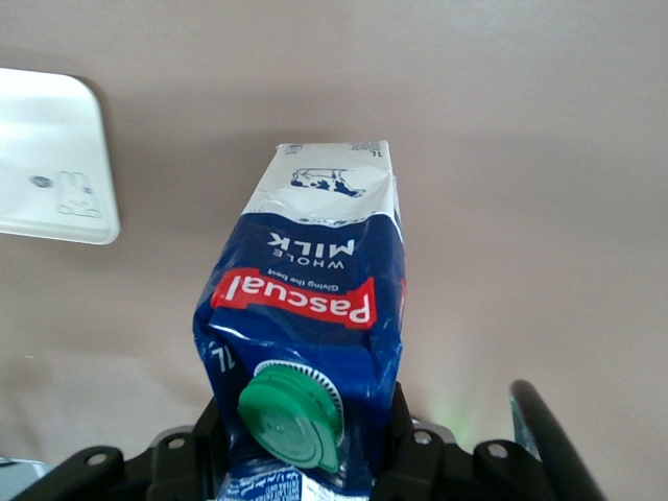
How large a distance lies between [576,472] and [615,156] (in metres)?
0.48

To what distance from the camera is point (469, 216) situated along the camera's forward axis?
503mm

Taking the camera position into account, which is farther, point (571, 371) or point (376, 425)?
point (571, 371)

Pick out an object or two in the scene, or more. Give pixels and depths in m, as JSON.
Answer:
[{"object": "tray", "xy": [52, 157], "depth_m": 0.514}, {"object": "green cap", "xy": [292, 412], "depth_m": 0.109}]

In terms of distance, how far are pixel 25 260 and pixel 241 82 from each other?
0.44 metres

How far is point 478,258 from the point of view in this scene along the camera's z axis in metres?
0.53

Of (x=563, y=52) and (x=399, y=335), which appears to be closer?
(x=399, y=335)

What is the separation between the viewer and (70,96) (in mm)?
475

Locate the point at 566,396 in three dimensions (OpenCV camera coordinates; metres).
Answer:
(0.357, 0.224, 0.622)

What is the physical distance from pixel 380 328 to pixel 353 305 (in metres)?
0.01

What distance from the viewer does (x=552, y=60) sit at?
0.41m

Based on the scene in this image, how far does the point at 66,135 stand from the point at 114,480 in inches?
20.75

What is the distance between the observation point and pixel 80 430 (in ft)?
2.59

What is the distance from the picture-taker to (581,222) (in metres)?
0.49

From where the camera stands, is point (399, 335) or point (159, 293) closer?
point (399, 335)

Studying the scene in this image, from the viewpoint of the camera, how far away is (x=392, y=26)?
416 mm

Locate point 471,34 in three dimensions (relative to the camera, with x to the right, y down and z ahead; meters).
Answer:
(0.139, -0.224, 0.412)

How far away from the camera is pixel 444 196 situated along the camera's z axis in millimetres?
495
